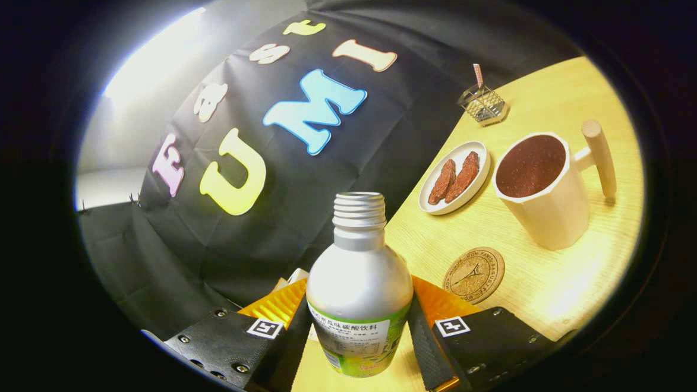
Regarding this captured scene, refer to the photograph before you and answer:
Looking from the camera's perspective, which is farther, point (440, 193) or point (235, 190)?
point (235, 190)

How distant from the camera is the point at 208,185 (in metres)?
0.662

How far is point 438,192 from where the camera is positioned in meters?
0.373

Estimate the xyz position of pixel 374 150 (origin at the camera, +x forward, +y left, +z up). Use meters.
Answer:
(0.643, -0.087, 0.178)

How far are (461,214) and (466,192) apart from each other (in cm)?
4.4

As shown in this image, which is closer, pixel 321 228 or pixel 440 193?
pixel 440 193

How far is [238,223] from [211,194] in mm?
196

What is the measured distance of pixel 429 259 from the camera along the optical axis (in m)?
0.285

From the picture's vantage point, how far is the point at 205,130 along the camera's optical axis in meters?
0.668

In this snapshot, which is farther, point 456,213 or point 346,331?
point 456,213

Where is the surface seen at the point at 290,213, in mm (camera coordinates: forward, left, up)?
(653, 202, -66)

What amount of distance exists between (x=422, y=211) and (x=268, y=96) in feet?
2.452

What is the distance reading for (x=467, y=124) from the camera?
517mm

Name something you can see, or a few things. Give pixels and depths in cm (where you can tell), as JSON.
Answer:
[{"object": "silver bottle", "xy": [359, 280], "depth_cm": 8.7}, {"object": "round cork coaster", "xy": [473, 274], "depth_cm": 18.0}, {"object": "cream cup", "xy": [547, 189]}, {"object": "small white oval dish", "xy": [462, 155], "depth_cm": 39.9}, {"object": "wooden table", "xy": [544, 287]}, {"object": "wire holder", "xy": [483, 103]}]

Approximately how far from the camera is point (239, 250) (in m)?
0.663

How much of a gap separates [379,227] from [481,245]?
20.1 cm

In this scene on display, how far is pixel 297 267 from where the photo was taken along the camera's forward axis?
26.03 inches

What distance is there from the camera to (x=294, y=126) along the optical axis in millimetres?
646
